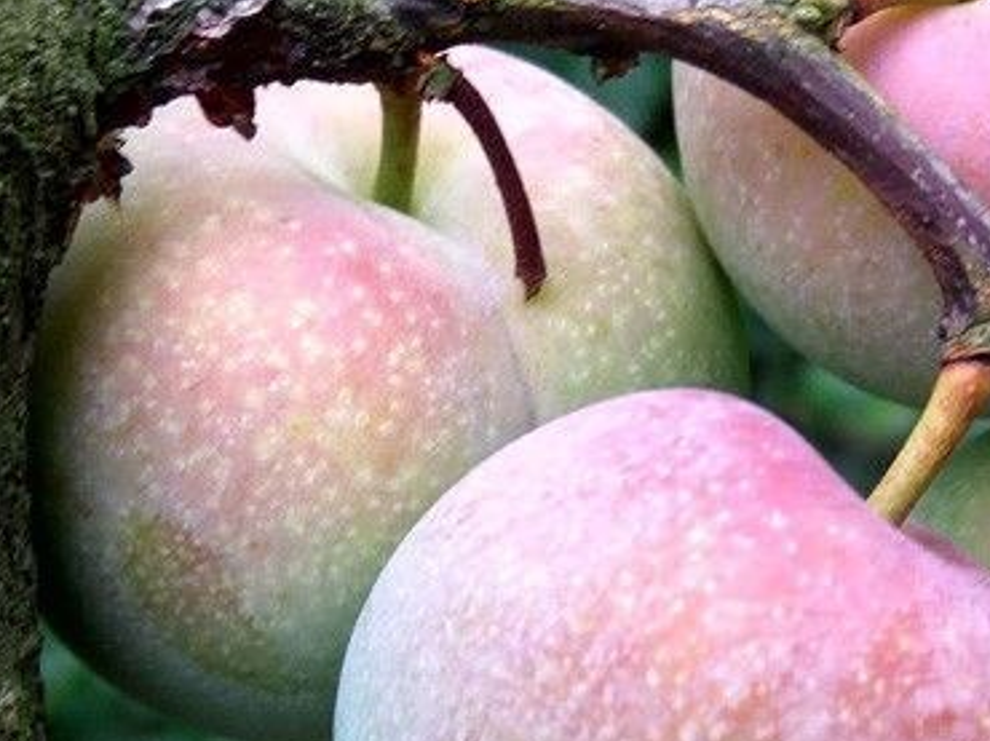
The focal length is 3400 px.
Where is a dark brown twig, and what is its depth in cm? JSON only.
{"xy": [501, 169], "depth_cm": 21.8}
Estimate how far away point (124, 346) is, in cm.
21.4
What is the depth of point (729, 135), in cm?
22.0
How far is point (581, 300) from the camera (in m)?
0.230
